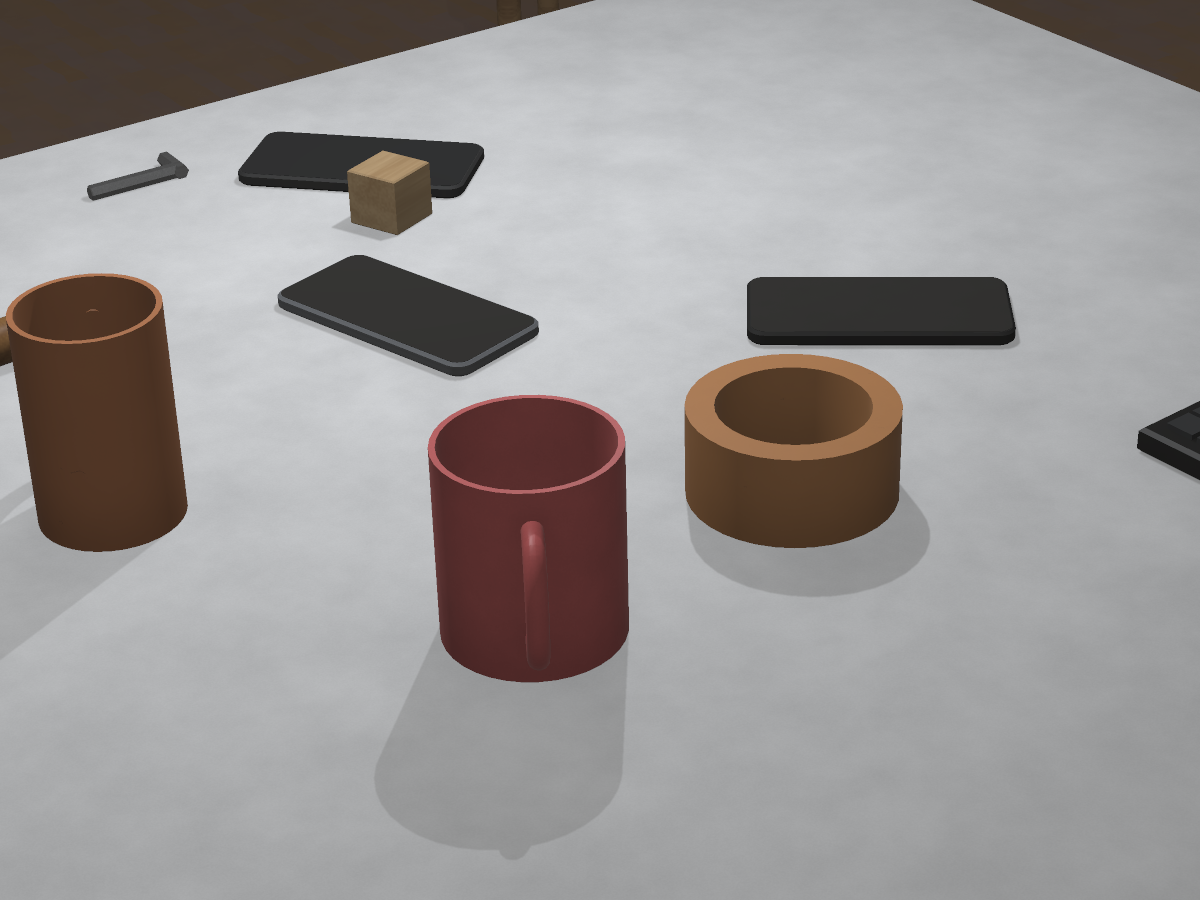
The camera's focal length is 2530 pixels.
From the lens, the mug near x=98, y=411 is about 117 cm away.
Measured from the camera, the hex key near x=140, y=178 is 156 cm away.
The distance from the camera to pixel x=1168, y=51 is 350 cm.
